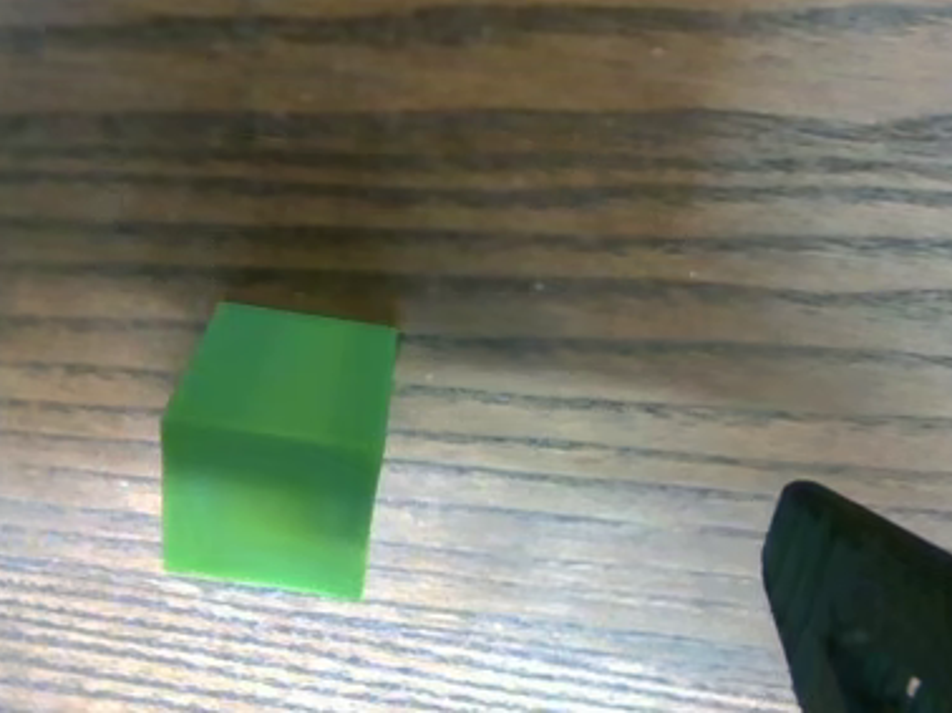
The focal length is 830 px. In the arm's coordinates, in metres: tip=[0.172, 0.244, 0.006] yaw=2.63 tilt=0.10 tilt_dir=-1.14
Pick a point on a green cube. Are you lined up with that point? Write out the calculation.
Green cube: pixel (283, 447)
Spot straight below the gripper: (369, 521)
Offset right in the image ≈ -0.010 m
Offset up in the image ≈ 0.012 m
Image right, in the arm's axes = (cos(yaw), sin(yaw)) = (cos(2.63), sin(2.63)) = (-0.872, 0.490)
Image up, in the arm's axes = (-sin(yaw), cos(yaw)) = (-0.490, -0.872)
Move = offset right × image right + offset up × image up = -0.010 × (-0.872, 0.490) + 0.012 × (-0.490, -0.872) = (0.003, -0.015) m
Target = tip + move = (0.172, 0.244) + (0.003, -0.015) = (0.175, 0.229) m
Length of the move = √(0.003² + (-0.015)²) = 0.015 m
Lined up (within 0.02 m)? 0.015 < 0.02, so yes
